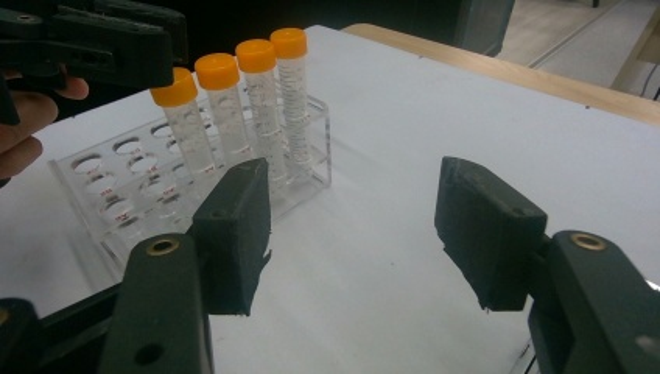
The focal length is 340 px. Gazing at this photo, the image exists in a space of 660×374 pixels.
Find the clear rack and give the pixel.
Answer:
[117,192]

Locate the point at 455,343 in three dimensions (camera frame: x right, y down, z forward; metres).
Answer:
(0.068, 0.085, 0.182)

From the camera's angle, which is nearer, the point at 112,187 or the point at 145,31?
the point at 145,31

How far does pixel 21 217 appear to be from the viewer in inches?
10.37

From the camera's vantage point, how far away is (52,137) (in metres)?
0.339

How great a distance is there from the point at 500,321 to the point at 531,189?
0.122m

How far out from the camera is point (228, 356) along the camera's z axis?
7.17 inches

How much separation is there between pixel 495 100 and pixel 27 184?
455 mm

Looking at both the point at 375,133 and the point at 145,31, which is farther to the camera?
the point at 375,133

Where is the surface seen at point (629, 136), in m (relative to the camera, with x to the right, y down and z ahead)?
(0.274, -0.046, 0.307)

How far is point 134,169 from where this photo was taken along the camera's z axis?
7.78 inches

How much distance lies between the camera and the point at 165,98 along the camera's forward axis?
15.6cm

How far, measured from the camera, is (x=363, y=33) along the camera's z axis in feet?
1.859

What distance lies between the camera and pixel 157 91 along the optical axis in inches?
6.06

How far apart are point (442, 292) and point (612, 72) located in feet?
7.822

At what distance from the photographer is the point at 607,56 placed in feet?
6.692

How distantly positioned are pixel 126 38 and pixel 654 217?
1.104ft

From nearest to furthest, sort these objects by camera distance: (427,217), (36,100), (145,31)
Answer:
(145,31), (36,100), (427,217)
